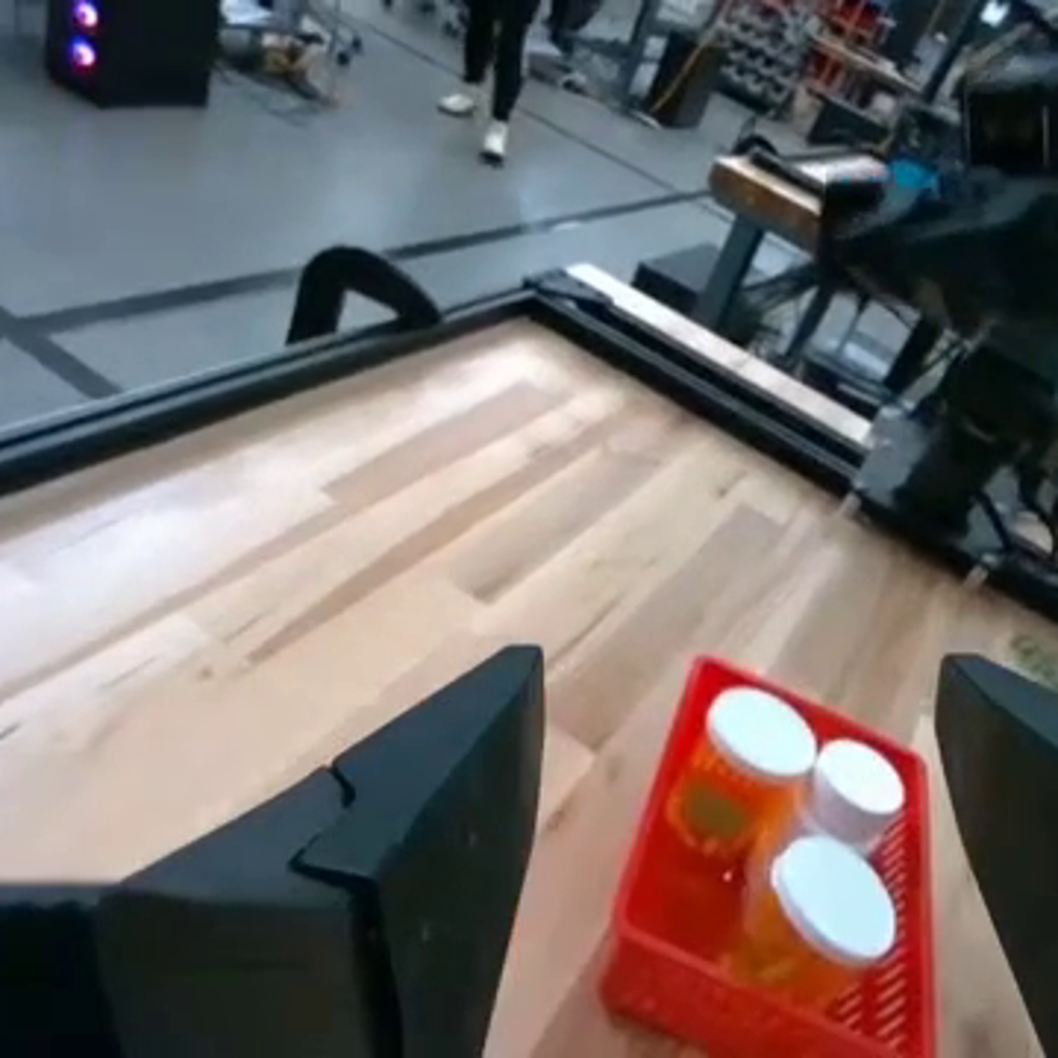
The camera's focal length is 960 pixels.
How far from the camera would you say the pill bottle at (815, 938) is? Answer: 30.3 centimetres
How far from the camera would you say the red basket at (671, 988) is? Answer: 30.8 centimetres
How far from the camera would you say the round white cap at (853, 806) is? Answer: 36.0 centimetres
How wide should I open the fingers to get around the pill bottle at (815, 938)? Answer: 5.5 centimetres
